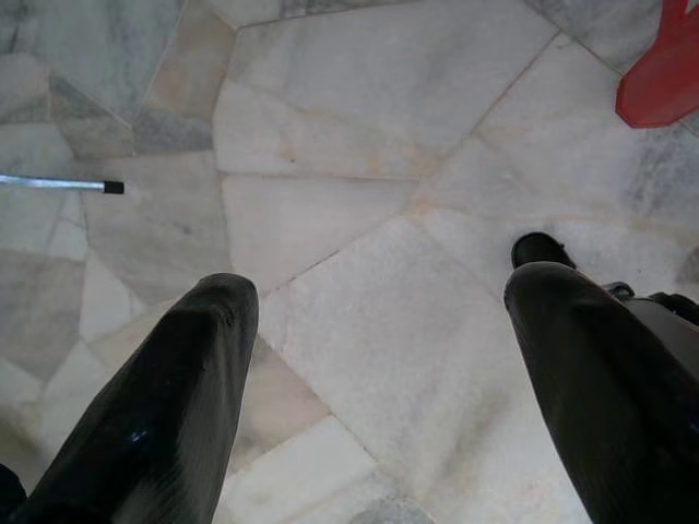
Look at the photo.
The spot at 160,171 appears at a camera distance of seven hundred sixty-seven millimetres.
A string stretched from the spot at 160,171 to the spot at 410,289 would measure four hundred seventy-nine millimetres.
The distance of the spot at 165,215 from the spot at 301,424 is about four hundred twenty-nine millimetres.
